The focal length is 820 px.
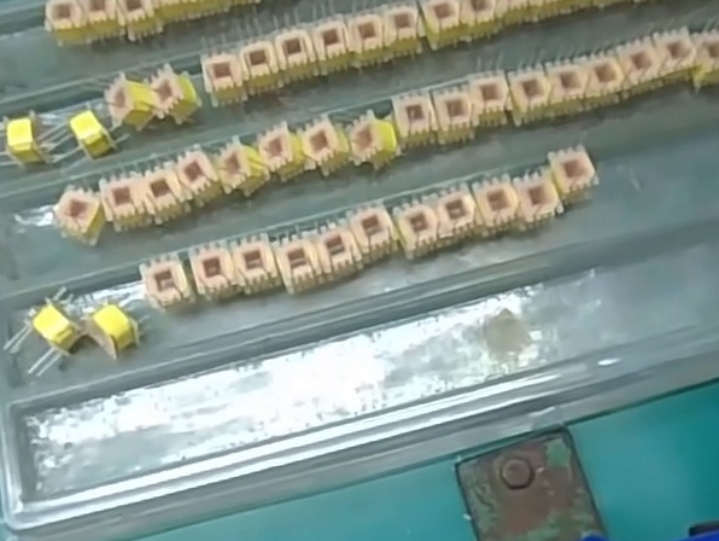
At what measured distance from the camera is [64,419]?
11.02 inches

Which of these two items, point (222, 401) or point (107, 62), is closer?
point (222, 401)

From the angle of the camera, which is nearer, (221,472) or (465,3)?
(221,472)

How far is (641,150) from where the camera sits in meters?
0.305

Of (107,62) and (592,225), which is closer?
(592,225)

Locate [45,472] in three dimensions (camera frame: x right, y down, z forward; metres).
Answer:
(-0.105, 0.068, 0.273)

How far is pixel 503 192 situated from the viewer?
0.282 m

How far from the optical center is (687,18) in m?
0.333

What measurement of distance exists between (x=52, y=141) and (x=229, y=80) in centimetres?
7.1

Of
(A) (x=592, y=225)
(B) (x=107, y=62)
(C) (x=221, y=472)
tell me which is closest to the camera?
(C) (x=221, y=472)

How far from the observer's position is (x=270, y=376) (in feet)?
0.928

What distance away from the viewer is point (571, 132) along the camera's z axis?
309mm

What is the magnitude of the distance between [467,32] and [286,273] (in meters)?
0.114

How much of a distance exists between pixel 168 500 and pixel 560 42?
22.6cm

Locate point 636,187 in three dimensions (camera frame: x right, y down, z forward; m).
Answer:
(0.101, -0.030, 0.301)

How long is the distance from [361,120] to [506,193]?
57 mm

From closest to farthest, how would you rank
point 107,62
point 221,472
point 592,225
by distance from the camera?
point 221,472 < point 592,225 < point 107,62

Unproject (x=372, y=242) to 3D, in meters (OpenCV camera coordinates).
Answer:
(0.004, -0.009, 0.278)

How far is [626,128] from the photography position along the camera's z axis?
0.309 metres

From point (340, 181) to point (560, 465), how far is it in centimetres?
12.7

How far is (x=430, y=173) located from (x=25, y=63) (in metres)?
0.166

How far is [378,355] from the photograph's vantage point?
286mm

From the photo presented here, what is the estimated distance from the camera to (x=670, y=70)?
29.7 centimetres
